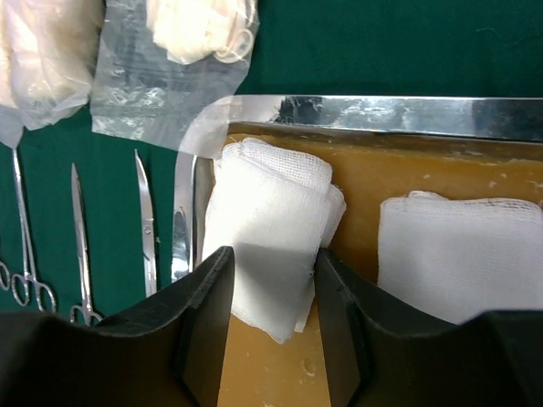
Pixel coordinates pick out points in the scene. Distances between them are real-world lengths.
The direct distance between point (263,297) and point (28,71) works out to 7.4 inches.
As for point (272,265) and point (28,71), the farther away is point (28,71).
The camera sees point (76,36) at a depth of 7.6 inches.
